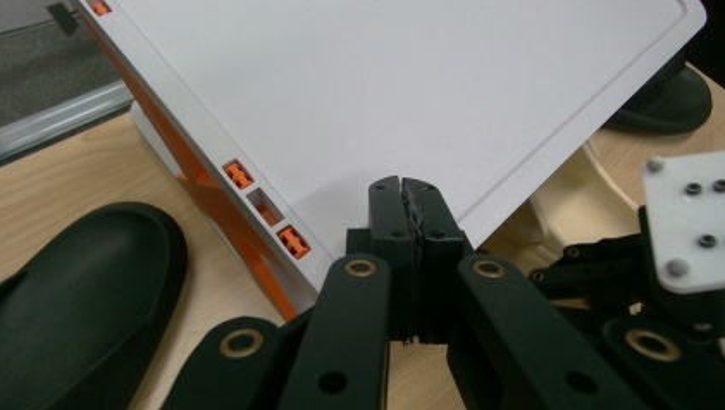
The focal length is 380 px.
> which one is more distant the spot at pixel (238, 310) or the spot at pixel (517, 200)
the spot at pixel (238, 310)
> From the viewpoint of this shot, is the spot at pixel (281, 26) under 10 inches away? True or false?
true
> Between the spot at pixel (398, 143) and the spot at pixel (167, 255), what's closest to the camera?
the spot at pixel (398, 143)
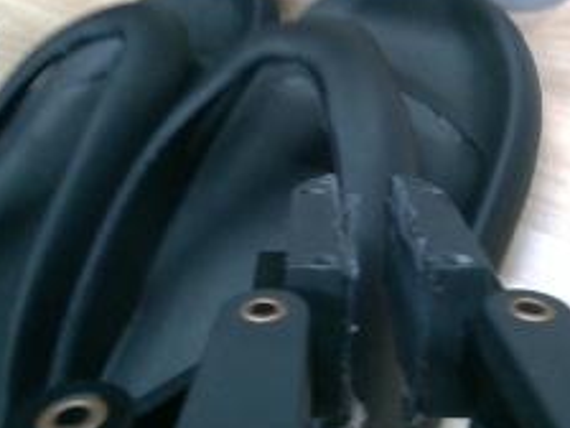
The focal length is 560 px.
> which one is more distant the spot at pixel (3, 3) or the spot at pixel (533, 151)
the spot at pixel (3, 3)
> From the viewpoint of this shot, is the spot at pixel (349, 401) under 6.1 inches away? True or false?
true
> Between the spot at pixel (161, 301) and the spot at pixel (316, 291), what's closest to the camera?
the spot at pixel (316, 291)
